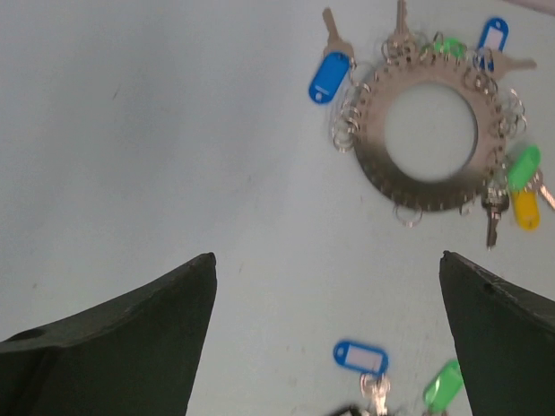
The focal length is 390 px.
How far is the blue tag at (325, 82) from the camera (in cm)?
33.3
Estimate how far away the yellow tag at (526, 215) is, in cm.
35.0
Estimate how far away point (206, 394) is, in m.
0.313
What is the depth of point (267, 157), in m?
0.324
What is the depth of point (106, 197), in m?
0.309
